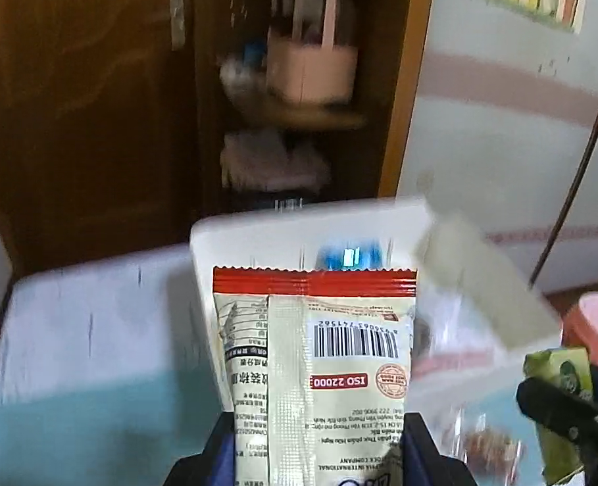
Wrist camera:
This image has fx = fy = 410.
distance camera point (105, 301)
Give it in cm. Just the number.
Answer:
44.3
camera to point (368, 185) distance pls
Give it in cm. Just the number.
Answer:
98.7
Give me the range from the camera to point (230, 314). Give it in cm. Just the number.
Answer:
12.3
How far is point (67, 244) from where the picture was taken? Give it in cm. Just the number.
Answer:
144.3
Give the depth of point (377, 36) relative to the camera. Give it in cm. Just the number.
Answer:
82.1
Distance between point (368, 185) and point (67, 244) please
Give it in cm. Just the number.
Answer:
119.1
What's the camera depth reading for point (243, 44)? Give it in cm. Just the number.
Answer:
123.4
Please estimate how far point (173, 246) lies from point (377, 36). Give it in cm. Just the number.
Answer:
115.5
